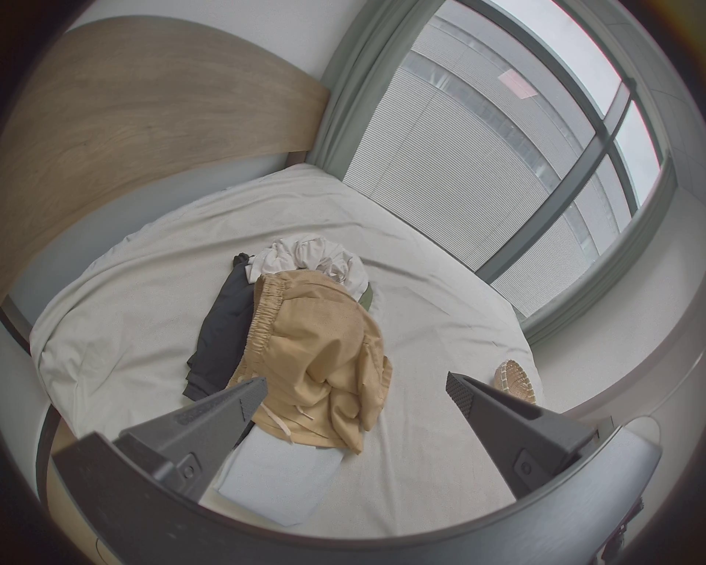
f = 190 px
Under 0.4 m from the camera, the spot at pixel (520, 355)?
No
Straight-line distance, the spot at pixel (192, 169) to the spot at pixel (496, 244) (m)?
1.831
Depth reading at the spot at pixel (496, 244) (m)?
1.277
